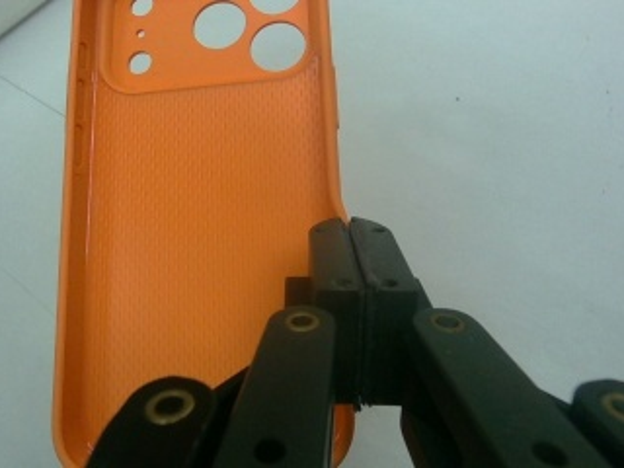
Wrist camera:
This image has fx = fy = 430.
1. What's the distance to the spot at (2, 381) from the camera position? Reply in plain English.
Looks like 20 centimetres.
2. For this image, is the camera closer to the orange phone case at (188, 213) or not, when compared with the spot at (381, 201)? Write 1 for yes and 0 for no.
1
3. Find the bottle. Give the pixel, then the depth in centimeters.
This photo doesn't show any bottle.
